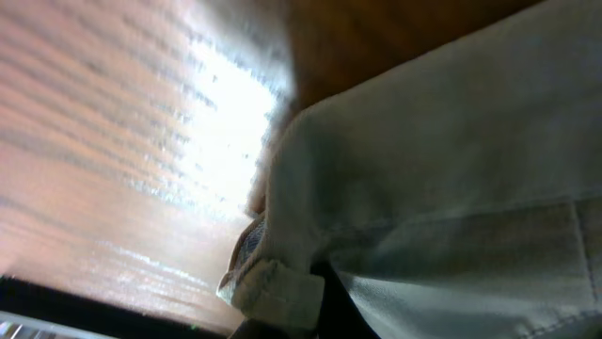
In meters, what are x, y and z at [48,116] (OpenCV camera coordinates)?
(-0.057, -0.012, 0.068)

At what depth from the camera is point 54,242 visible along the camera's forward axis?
136mm

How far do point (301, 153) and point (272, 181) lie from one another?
10mm

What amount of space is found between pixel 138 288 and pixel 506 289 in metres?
0.183

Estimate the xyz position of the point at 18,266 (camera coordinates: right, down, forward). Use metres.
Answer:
(-0.169, 0.057, 0.179)

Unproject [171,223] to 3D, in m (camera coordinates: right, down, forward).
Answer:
(-0.044, 0.018, 0.101)

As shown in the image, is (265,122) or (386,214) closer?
(265,122)

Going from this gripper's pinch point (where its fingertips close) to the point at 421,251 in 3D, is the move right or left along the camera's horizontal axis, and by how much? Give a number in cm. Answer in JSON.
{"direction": "right", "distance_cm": 3.6}

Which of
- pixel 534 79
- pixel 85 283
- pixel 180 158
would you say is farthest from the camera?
pixel 85 283

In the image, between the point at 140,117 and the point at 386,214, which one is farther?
the point at 386,214

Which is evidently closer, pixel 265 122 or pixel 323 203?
pixel 265 122

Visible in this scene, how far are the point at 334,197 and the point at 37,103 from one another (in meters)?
0.071

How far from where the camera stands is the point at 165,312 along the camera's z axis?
8.63 inches

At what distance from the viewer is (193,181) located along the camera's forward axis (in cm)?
8.0

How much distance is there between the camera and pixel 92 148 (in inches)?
2.94

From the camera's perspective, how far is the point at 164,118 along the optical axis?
2.47 inches

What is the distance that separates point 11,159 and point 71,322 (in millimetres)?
197

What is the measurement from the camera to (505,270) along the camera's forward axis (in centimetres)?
8.6

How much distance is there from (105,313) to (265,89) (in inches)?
10.10

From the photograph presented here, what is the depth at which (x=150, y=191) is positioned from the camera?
3.41 inches

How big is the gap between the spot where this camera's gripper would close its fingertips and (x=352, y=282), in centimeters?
2.1

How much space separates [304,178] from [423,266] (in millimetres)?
48

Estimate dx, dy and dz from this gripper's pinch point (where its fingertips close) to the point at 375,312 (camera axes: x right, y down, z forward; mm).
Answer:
(29, 20, 21)

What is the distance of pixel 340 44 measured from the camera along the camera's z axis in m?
0.047

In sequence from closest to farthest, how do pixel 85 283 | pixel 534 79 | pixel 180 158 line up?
1. pixel 534 79
2. pixel 180 158
3. pixel 85 283

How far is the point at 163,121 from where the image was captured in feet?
0.209

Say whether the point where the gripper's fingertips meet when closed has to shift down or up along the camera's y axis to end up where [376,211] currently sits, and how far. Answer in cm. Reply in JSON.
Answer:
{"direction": "up", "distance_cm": 2.2}
